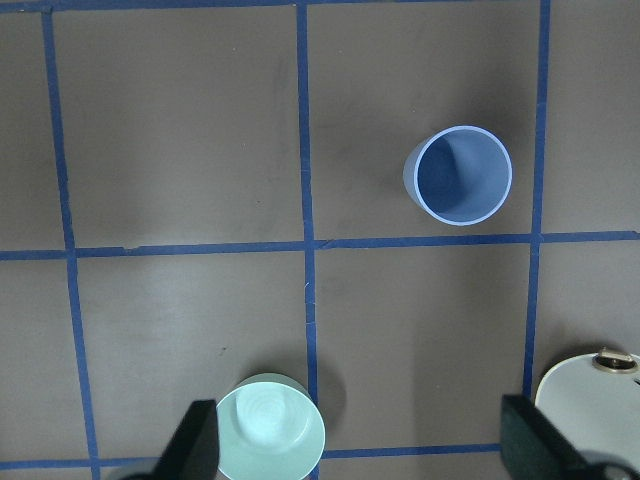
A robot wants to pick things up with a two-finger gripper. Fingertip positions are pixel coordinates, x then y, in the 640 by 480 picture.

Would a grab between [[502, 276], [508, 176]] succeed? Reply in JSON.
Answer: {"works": false, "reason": "slips"}

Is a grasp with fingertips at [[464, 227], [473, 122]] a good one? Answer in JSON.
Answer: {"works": true}

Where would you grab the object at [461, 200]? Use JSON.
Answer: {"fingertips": [[444, 227], [459, 121]]}

